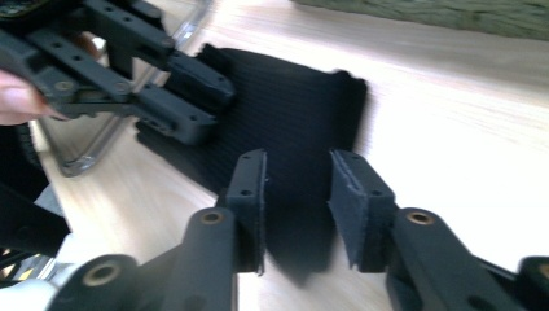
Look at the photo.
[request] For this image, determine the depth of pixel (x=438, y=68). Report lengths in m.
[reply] Around 0.129 m.
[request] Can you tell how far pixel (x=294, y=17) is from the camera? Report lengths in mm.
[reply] Around 190 mm.
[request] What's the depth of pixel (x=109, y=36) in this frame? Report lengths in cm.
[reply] Around 15.8 cm.
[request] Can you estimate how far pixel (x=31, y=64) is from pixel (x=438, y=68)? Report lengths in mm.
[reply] Around 180 mm.
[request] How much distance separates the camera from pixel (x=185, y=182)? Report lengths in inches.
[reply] Around 6.9 in.
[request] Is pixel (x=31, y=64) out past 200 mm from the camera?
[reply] No.
